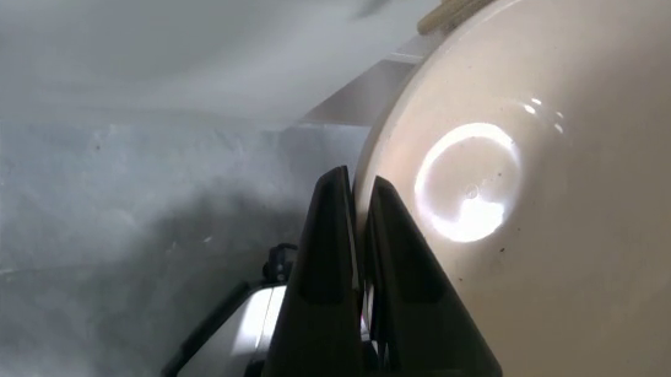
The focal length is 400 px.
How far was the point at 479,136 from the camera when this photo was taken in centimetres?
16.1

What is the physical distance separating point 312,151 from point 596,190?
2.077 ft

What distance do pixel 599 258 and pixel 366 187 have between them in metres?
0.118

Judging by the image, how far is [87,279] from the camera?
63.6 centimetres

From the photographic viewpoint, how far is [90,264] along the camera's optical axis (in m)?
0.636

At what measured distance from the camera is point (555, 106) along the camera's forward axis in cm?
15.6

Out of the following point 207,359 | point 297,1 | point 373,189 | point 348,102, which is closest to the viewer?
point 373,189

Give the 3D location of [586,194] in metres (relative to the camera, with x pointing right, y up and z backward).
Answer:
(0.102, -0.003, -0.163)

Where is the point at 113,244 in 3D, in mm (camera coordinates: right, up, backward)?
(-372, -94, -649)

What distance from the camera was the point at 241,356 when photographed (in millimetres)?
509

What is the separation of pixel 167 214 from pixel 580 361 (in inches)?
25.88

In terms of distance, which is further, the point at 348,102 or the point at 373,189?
the point at 348,102

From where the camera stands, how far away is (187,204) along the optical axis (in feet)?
2.273

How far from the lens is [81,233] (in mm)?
629

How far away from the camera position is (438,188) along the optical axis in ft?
0.535

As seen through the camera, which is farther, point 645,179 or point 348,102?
point 348,102

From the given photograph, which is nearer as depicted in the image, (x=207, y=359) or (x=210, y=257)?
(x=207, y=359)

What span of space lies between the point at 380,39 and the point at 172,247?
533 millimetres

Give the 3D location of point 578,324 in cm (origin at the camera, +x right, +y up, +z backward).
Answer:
(9.6, -5.4, -15.6)

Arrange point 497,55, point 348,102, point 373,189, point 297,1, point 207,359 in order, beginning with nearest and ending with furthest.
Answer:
point 373,189, point 497,55, point 297,1, point 207,359, point 348,102

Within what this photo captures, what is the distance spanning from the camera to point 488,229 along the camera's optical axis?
0.560ft

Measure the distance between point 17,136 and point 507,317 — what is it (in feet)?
2.308

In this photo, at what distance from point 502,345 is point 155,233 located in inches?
25.27
